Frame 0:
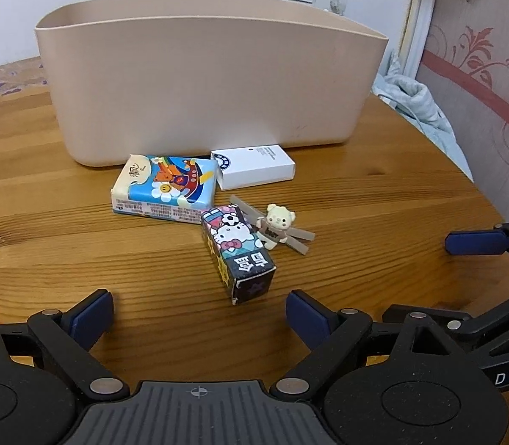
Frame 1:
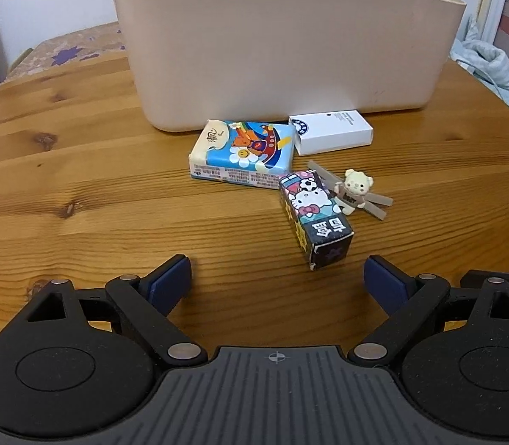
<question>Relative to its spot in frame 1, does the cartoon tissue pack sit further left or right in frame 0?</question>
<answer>Left.</answer>
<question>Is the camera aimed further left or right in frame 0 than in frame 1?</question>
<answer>Right.</answer>
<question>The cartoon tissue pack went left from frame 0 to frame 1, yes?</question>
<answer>No.</answer>
